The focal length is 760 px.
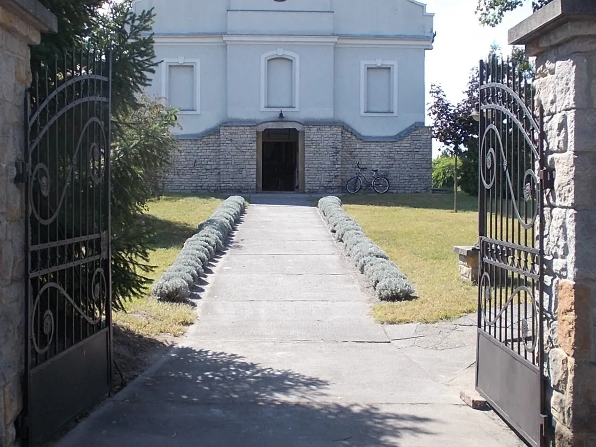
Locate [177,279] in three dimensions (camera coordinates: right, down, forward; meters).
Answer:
(-1.63, 0.76, 10.35)

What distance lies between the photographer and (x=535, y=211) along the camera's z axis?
4.77 metres

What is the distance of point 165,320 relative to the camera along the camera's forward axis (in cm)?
882

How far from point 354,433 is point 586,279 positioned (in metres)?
1.93

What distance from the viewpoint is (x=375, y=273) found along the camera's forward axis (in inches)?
437

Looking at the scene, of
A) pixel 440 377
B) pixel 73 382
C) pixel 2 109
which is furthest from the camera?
pixel 440 377

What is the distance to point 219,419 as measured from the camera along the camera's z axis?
218 inches

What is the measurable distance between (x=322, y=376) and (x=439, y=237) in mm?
10512

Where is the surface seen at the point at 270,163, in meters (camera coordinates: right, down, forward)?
(-1.24, -2.69, 33.83)

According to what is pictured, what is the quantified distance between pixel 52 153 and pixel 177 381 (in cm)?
222

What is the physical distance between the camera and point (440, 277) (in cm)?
1192

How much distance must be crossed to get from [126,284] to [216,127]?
23081 mm

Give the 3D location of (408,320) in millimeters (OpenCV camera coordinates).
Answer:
(1293, 1142, 9015)

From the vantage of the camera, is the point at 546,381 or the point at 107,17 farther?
the point at 107,17

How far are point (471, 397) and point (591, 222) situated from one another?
6.98ft

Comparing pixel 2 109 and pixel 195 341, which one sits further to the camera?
pixel 195 341

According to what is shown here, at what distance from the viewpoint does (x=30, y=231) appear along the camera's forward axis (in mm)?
4602

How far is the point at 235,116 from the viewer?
97.0ft

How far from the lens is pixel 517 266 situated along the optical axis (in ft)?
16.9

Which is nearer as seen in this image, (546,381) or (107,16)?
(546,381)

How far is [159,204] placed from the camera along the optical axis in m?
24.4

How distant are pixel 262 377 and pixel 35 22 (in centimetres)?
358

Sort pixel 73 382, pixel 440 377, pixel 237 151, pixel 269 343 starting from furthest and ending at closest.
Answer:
1. pixel 237 151
2. pixel 269 343
3. pixel 440 377
4. pixel 73 382
